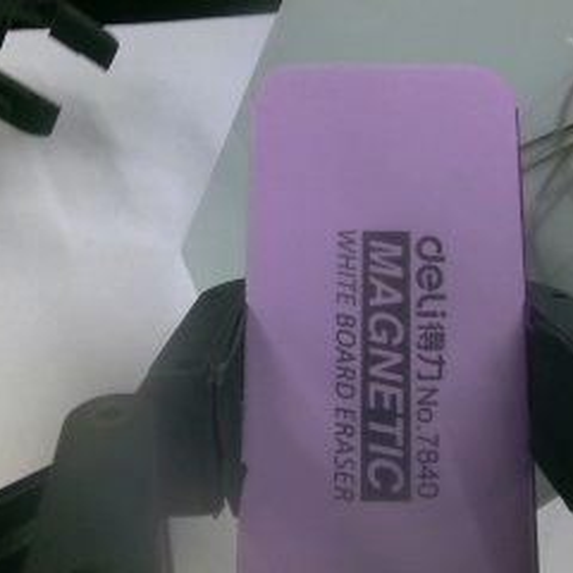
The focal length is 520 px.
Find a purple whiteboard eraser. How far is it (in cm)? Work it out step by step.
Pixel: (387, 485)
Opposite edges: (249, 319), (521, 319)
Span in the image = 521 - 249 = 272 px
Actual span ~ 4.5 cm
Distance from the camera = focal length * actual span / span in the image = 520 * 4.5 / 272 = 8.6 cm
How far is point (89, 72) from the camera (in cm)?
41.8
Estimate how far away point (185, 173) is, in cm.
35.8
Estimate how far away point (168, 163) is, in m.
0.36
